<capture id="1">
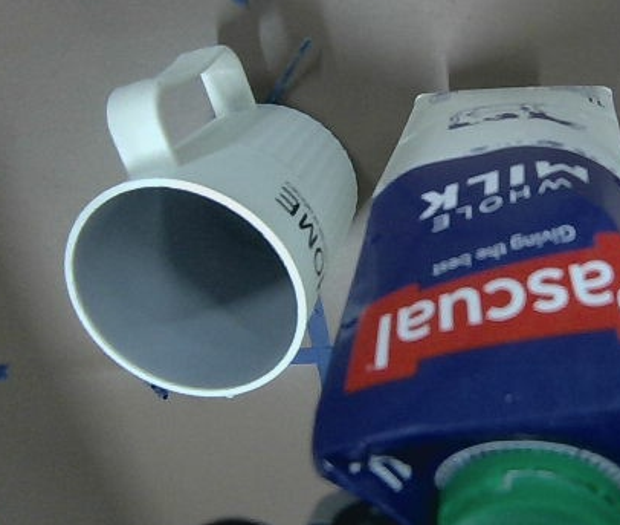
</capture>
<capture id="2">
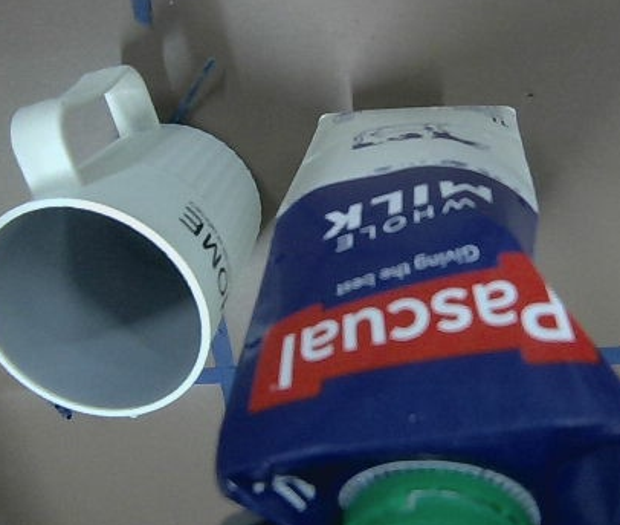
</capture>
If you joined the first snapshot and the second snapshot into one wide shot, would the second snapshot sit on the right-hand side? Yes
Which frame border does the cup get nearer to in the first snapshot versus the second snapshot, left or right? Right
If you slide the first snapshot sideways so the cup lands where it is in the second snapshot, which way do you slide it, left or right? Left
